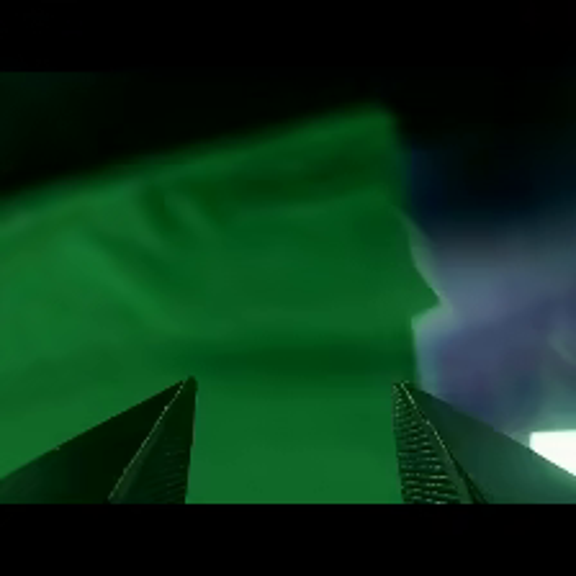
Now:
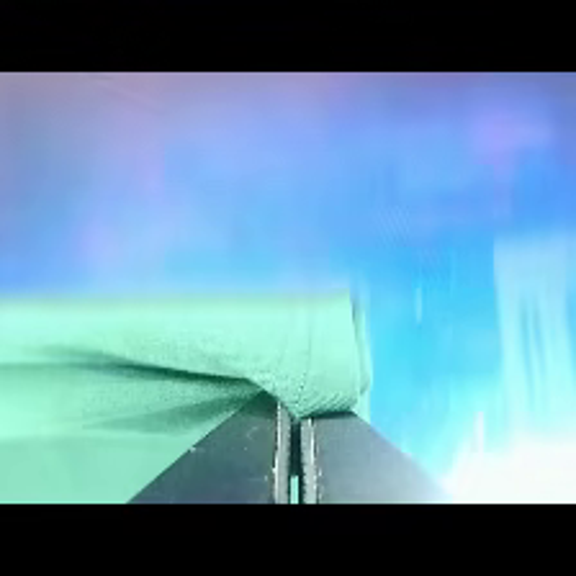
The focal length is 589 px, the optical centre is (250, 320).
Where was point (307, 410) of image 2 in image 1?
moved
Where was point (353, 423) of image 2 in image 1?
on the gripper
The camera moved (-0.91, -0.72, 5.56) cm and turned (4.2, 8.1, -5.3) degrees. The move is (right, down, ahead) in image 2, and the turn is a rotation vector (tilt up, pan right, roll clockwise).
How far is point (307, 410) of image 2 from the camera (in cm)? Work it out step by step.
Same point in image 1: it moved, so can't triangulate
Depth by eye ≈ 14.0 cm
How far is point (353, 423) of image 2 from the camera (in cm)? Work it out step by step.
Same point in image 1: it moves with the camera, so can't triangulate
Depth by eye ≈ 13.9 cm
